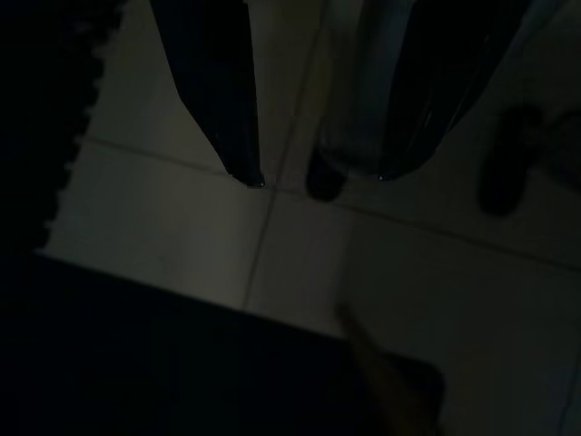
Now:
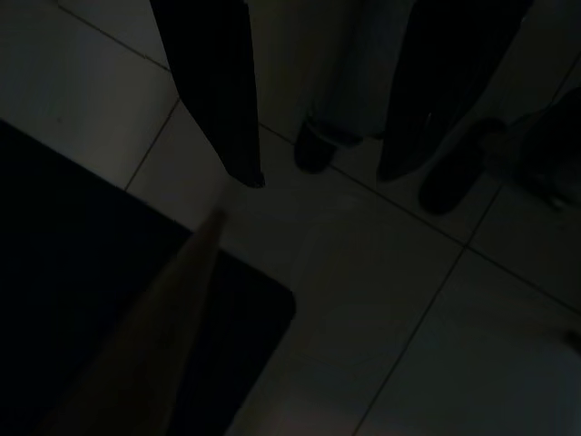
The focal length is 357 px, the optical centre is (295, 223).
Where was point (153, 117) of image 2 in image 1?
[251, 233]
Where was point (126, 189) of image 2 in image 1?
[243, 309]
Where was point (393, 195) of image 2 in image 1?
[513, 245]
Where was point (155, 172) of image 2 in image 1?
[268, 285]
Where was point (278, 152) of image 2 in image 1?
[385, 234]
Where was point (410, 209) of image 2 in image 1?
[534, 254]
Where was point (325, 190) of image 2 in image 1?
[443, 258]
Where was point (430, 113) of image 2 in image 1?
on the gripper
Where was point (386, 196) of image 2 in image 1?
[505, 248]
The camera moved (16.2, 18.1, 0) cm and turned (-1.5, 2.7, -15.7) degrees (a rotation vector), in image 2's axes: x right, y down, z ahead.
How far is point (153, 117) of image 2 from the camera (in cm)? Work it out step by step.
In image 1: (251, 233)
Lens distortion: small
With the camera's turn undone = (251, 233) rotated by (1.5, -2.7, 15.7) degrees = (234, 209)
Disparity in y = 209 - 117 = 92 px
Pixels from centre = 209 - 223 = -14 px
Depth = (focal length * move down - pixels from centre * move ahead) / disparity = (357 * 18.1 - (-14) * 0) / 92 = (6461.7 - 0) / 92 = 6461.7 / 92 = 70.2 cm
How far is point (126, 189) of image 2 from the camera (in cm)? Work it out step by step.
In image 1: (243, 309)
Lens distortion: small
With the camera's turn undone = (243, 309) rotated by (1.5, -2.7, 15.7) degrees = (206, 280)
Disparity in y = 280 - 189 = 91 px
Pixels from centre = 280 - 223 = 57 px
Depth = (focal length * move down - pixels from centre * move ahead) / disparity = (357 * 18.1 - 57 * 0) / 91 = (6461.7 - 0) / 91 = 6461.7 / 91 = 71.0 cm
